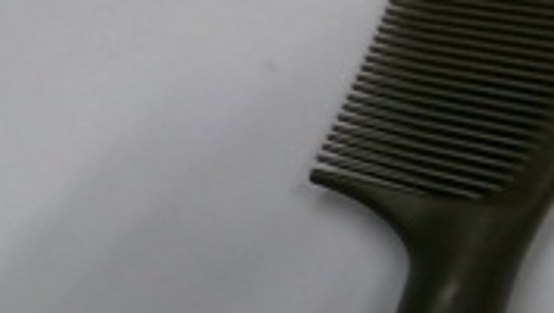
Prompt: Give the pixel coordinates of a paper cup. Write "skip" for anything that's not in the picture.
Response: skip

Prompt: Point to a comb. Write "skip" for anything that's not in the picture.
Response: (477, 154)

